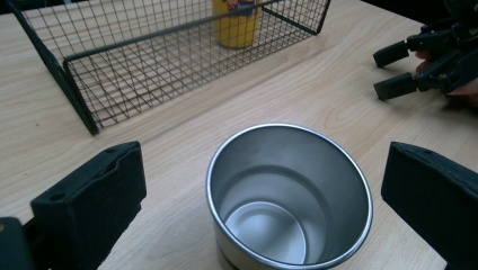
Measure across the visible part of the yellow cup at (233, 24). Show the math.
Physical size: about 5.9 cm
Edge pixels: (214, 24), (257, 24)
Size in the image = 257 - 214 = 43 px
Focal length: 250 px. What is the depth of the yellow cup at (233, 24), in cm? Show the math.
Depth = focal length * physical size / size in the image = 250 * 5.9 / 43 = 34.3 cm
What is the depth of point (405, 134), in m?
0.27
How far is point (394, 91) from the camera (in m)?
0.28
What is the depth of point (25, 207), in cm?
18.2
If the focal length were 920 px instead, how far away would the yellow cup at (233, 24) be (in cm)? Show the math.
Depth = focal length * physical size / size in the image = 920 * 5.9 / 43 = 126.2 cm
